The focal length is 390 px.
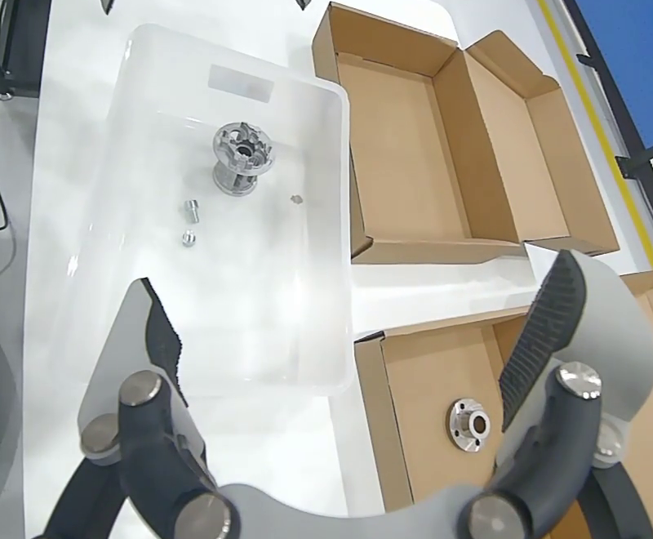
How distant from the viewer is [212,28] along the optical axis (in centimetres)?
44.9

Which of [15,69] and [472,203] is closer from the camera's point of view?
[472,203]

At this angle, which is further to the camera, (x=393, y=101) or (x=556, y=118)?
(x=556, y=118)

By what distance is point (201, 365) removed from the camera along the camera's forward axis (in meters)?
0.359

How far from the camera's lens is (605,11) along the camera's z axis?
194.1 centimetres

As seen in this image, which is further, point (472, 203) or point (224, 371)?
point (472, 203)

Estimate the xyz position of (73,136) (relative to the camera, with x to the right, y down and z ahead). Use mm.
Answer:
(-231, -119, 367)

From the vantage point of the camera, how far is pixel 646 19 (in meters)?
1.778

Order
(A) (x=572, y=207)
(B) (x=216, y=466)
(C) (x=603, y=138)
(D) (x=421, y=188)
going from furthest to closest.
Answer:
(C) (x=603, y=138) > (A) (x=572, y=207) > (D) (x=421, y=188) > (B) (x=216, y=466)

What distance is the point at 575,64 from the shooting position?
6.464ft

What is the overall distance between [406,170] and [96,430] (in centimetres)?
47.1

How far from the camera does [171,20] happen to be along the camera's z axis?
434 mm

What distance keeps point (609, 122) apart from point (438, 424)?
236.4 cm

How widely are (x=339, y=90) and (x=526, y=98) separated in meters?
0.471

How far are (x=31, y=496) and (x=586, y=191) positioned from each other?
0.741 m

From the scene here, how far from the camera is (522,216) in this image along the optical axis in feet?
1.790

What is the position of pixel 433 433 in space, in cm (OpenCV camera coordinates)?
(11.1, 17.3, 41.5)

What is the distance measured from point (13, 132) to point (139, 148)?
964 mm

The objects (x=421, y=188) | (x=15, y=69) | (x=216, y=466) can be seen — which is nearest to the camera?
(x=216, y=466)

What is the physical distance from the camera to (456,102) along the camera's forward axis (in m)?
0.536

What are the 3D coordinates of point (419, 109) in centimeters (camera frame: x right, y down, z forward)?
(13.3, -22.9, 54.3)

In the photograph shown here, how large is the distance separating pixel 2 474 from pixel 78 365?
33.12 inches

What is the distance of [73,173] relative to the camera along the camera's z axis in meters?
0.359
